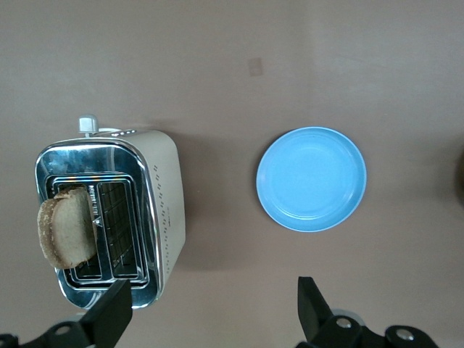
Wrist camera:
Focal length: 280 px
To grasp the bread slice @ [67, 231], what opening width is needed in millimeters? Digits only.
68
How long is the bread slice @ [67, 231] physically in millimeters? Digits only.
97
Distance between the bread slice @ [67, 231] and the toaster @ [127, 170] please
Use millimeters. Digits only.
107
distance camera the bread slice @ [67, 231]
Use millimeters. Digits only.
347
